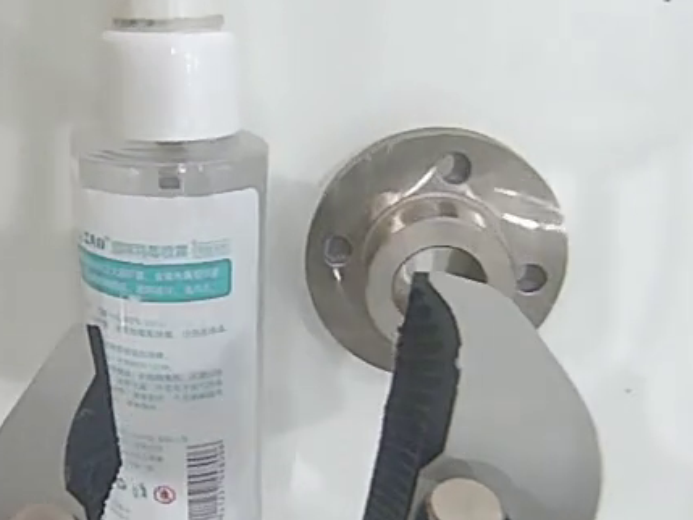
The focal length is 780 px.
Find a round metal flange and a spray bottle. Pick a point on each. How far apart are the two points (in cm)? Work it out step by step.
Round metal flange: pixel (438, 247), depth ≈ 15.5 cm
Spray bottle: pixel (170, 281), depth ≈ 14.5 cm
Offset across the image ≈ 5.3 cm
Depth offset = 15.5 - 14.5 = 1.0 cm
Straight-line distance = sqrt(offset across the image^2 + depth offset^2) = sqrt(5.3^2 + 1.0^2) = 5.4 cm
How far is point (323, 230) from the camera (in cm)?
16.8
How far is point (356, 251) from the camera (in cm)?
16.6
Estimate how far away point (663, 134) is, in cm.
15.4
